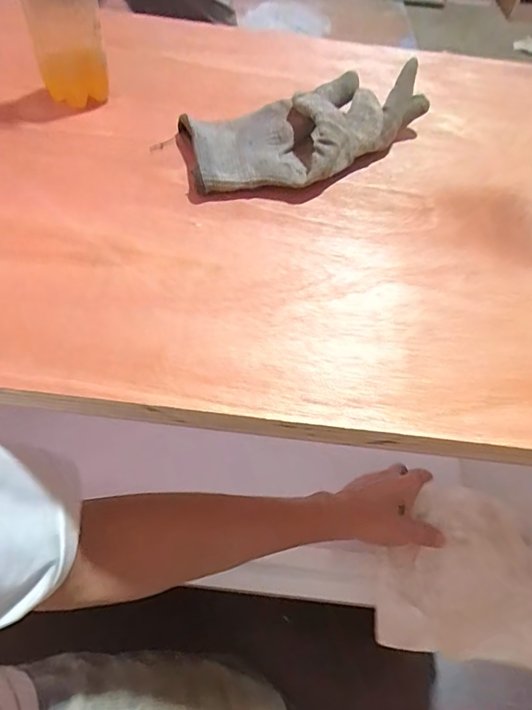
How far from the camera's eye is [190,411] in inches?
9.52

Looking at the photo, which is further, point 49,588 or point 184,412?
point 49,588

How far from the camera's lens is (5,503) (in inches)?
10.15

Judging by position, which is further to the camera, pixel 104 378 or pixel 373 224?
pixel 373 224

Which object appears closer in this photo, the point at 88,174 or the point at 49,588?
the point at 49,588

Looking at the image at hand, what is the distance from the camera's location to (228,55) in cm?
48.0

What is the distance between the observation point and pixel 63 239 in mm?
304

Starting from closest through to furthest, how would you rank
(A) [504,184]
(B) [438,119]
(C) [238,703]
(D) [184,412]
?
(D) [184,412] → (A) [504,184] → (B) [438,119] → (C) [238,703]

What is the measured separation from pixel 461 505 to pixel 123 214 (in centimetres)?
47.7

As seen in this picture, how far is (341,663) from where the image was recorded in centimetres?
67.0

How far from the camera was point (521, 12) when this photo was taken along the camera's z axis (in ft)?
6.687

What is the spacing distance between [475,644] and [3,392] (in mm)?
468

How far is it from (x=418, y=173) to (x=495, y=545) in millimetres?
387

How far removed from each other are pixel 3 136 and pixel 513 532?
606mm

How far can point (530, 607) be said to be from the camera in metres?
0.443

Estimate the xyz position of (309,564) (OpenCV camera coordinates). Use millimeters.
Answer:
(48, 232, 516)

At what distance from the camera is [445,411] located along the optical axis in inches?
9.84

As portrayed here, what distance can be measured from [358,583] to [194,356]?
15.51 inches

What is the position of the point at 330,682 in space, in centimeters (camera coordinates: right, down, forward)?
(9.2, 46.6, 66.3)

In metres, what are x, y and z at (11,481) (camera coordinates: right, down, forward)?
(-0.145, 0.072, 0.265)

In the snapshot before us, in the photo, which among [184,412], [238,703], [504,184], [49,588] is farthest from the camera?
[238,703]

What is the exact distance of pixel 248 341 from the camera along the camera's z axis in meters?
0.268

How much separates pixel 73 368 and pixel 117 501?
167 millimetres
